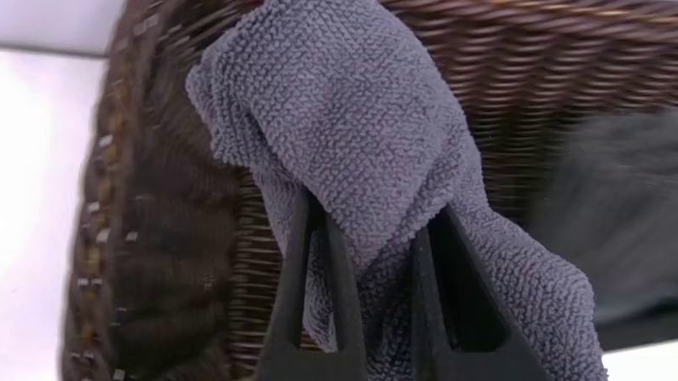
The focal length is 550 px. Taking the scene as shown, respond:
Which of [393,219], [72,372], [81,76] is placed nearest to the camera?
[393,219]

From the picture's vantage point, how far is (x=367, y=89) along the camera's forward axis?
10.1 cm

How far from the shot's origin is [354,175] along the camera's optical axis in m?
0.098

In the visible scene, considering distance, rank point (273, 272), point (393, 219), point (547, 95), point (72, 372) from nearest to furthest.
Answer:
point (393, 219)
point (72, 372)
point (547, 95)
point (273, 272)

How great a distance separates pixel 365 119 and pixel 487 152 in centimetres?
20.2

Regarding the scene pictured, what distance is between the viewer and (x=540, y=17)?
19.4 centimetres

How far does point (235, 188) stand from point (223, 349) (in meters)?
0.076

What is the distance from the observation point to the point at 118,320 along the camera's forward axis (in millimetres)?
173

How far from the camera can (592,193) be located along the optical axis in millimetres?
178

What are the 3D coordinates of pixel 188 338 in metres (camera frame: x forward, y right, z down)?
(0.219, -0.061, 0.060)

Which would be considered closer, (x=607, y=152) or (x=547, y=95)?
(x=607, y=152)

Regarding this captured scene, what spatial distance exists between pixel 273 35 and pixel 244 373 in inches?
7.48

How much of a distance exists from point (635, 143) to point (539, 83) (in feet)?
0.187

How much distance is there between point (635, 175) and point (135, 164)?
164mm

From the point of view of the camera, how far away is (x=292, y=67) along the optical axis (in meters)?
0.099

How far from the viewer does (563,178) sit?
187 millimetres

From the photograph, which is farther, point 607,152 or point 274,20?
point 607,152

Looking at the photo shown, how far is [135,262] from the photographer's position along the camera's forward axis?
18.3 centimetres

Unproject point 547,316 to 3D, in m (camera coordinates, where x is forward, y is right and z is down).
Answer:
(0.104, 0.039, 0.024)

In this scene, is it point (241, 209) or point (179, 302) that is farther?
point (241, 209)

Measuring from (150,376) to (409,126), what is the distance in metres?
0.141

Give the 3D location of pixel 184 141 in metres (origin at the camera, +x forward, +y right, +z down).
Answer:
(0.219, -0.062, -0.019)

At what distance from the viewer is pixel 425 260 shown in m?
0.092
